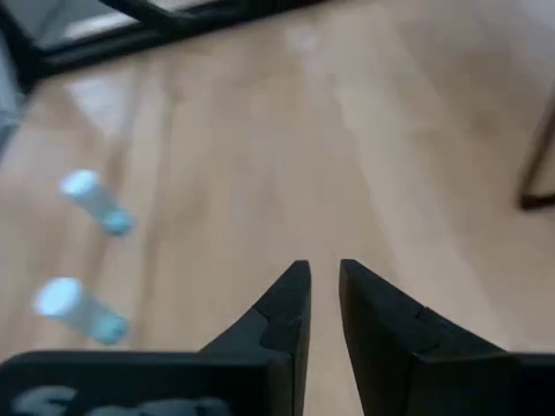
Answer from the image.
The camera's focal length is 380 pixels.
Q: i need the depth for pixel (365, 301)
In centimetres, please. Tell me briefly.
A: About 7.8cm from the camera.
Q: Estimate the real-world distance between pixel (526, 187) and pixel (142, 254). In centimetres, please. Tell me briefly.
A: approx 30.0cm
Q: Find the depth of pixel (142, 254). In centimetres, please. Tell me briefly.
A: Approximately 32.2cm.
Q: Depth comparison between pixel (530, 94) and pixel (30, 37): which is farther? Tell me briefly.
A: The more distant is pixel (30, 37).
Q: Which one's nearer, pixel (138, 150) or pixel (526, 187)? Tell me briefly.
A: Pixel (526, 187), it seems.
